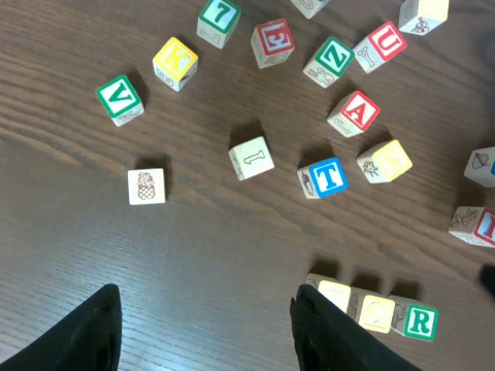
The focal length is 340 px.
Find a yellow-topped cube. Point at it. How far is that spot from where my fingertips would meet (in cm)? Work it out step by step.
Where the fingertips would meet: at (201, 304), depth ≈ 9.5 cm
Yellow-topped cube: at (175, 60), depth ≈ 29.6 cm
Forward = object depth - fingertip depth = 29.6 - 9.5 = 20.1 cm
Right of the fingertips ≈ -2.4 cm
Down from the fingertips ≈ -14.5 cm
Total distance = sqrt(forward^2 + right^2 + down^2) = sqrt(20.1^2 + (-2.4)^2 + (-14.5)^2) = 24.9 cm
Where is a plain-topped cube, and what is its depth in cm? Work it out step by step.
Pixel: (251, 159)
Edge pixels: (233, 165), (268, 151)
Apparent span = sqrt((268 - 233)^2 + (165 - 151)^2) = 38 px
Actual span ≈ 3.4 cm
Depth = focal length * actual span / apparent span = 340 * 3.4 / 38 = 30.4 cm
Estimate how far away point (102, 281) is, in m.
0.312
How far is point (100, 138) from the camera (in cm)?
31.8
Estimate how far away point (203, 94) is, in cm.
32.8
